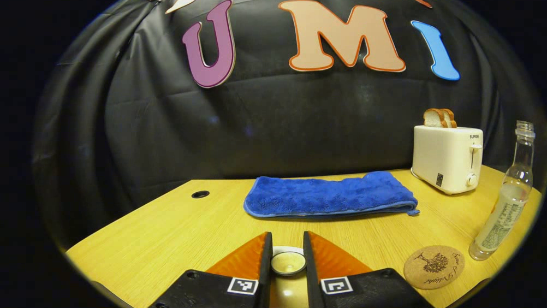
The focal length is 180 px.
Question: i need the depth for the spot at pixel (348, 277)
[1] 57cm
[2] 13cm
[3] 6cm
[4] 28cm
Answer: 3

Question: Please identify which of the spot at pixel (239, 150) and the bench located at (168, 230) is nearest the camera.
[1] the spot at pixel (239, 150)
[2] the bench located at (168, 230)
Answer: 2

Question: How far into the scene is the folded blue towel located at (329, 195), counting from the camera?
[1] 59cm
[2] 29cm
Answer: 2

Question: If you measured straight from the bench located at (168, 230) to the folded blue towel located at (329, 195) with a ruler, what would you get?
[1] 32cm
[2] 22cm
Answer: 1

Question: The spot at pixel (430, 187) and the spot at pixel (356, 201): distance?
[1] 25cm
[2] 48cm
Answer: 1

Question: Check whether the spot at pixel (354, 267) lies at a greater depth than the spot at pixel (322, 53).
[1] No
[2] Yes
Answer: 1

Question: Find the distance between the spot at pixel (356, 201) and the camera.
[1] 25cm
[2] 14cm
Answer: 1

